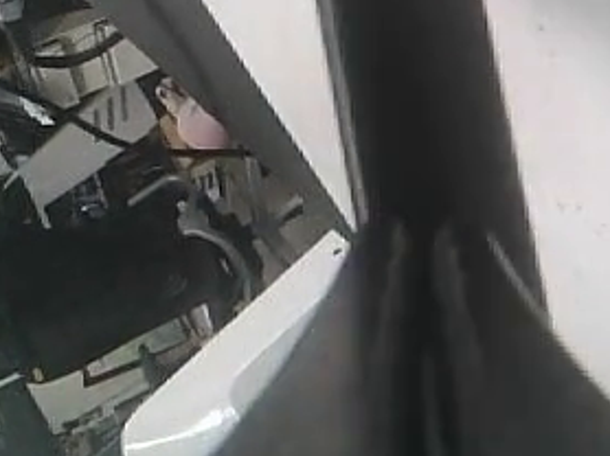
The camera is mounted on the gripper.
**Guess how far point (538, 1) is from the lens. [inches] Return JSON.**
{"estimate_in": 6.3}

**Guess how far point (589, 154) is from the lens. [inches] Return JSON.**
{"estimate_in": 6.6}

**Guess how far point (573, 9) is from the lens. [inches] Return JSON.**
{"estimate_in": 6.0}

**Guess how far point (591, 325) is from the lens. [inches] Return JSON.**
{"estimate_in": 7.6}

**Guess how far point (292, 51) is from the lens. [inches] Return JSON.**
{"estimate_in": 11.0}

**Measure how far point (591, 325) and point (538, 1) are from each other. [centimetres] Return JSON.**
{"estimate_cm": 6.3}

